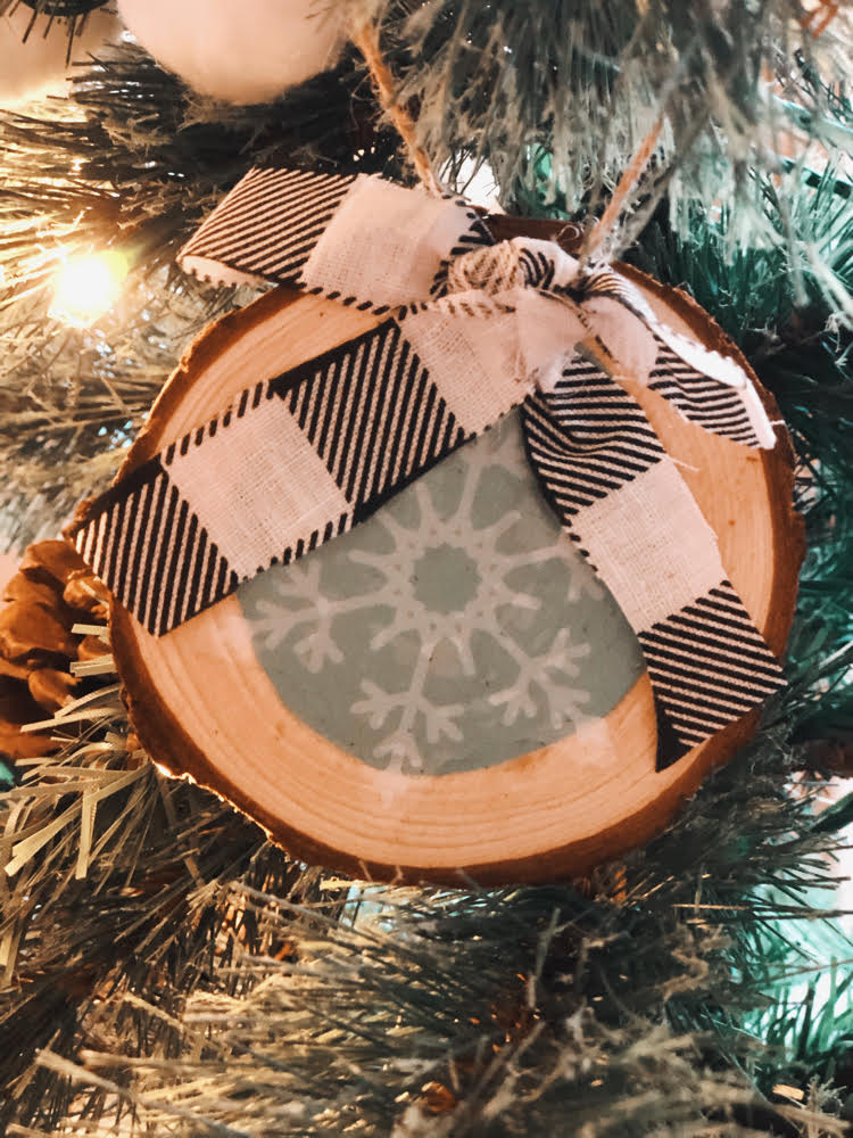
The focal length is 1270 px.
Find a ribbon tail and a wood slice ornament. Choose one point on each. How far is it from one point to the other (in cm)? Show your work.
Ribbon tail: pixel (648, 553), depth ≈ 15.8 cm
Wood slice ornament: pixel (441, 644), depth ≈ 15.8 cm
Offset in the image plane ≈ 2.8 cm
Depth offset = 15.8 − 15.8 = 0.0 cm
Total distance = √(offset in the image plane² + depth offset²) = √(2.8² + 0.0²) = 2.8 cm
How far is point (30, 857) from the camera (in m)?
0.174
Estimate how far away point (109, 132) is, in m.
0.177
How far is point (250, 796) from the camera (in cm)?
15.6
